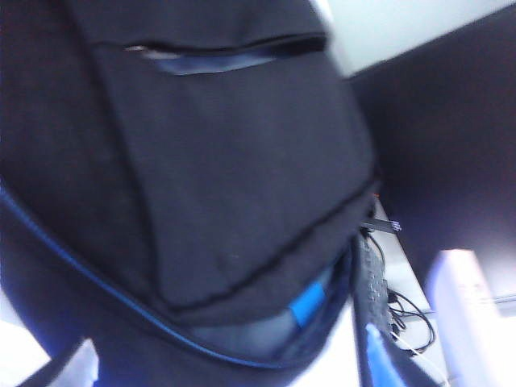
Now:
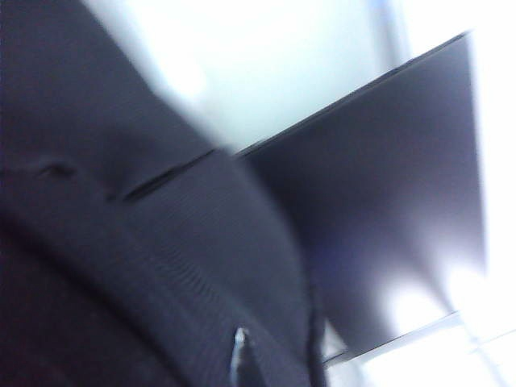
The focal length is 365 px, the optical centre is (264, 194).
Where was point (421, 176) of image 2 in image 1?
out of view
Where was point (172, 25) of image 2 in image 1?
out of view
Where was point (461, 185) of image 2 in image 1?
out of view
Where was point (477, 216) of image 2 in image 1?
out of view
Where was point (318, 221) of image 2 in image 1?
[430, 167]
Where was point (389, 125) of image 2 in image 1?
out of view
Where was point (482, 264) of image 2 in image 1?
out of view
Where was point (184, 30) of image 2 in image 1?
out of view
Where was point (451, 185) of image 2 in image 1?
out of view
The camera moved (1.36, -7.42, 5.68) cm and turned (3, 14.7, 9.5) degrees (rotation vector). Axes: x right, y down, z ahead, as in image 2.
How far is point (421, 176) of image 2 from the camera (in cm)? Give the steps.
In image 1: out of view, so can't triangulate
Depth by eye ≈ 47.4 cm
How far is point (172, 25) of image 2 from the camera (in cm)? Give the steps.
In image 1: out of view, so can't triangulate
Depth by eye ≈ 42.9 cm
